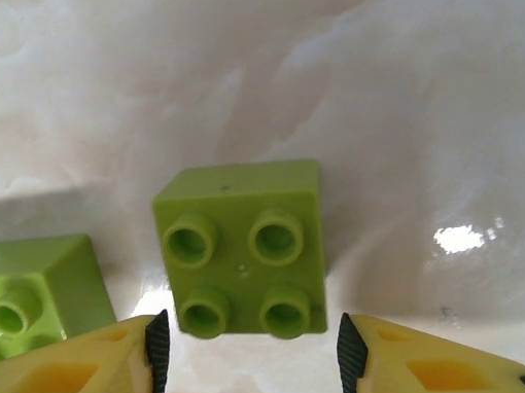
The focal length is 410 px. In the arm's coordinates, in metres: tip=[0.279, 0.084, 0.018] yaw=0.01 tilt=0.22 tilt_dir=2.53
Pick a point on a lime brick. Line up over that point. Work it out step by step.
Lime brick: at (240, 240)
Spot straight below the gripper: (260, 305)
Gap right in the picture ≈ -0.002 m
Gap up in the picture ≈ 0.028 m
Picture right, in the arm's axes = (cos(yaw), sin(yaw)) = (cos(0.01), sin(0.01)) = (1.000, 0.010)
Picture up, in the arm's axes = (-sin(yaw), cos(yaw)) = (-0.010, 1.000)
Move = gap right · picture right + gap up · picture up = -0.002 · (1.000, 0.010) + 0.028 · (-0.010, 1.000) = (-0.002, 0.028) m
Goal = tip + move = (0.279, 0.084) + (-0.002, 0.028) = (0.277, 0.112) m
Length of the move = √((-0.002)² + 0.028²) = 0.028 m
Lined up before moving (within 0.02 m)? 0.028 ≥ 0.02, so no
